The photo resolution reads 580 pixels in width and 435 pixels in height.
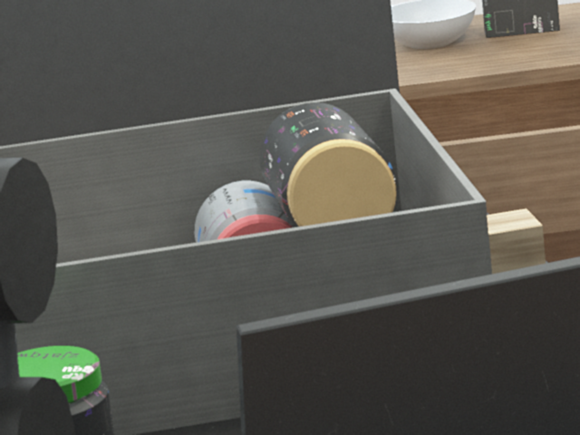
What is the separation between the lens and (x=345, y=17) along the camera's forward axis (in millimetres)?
2082

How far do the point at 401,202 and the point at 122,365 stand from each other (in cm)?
37.4

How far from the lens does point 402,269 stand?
1.527 meters

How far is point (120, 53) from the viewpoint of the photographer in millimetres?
2039

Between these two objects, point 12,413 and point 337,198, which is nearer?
point 12,413

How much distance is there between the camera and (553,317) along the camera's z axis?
1.192 metres

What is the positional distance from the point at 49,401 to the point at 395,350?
174mm

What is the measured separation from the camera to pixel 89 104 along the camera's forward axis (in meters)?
2.045

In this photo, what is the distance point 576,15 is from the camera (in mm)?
3020

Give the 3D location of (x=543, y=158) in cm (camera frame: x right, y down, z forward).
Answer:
(27.8, -6.5, 262.5)

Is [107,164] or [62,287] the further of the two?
[107,164]

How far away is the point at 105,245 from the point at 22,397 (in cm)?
64.7

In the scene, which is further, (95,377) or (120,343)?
(120,343)

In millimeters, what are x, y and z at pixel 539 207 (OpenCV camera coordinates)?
(276, -12, 2642)

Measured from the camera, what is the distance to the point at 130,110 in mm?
2055

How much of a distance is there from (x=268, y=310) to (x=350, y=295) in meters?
0.053

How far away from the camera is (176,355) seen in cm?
152.1
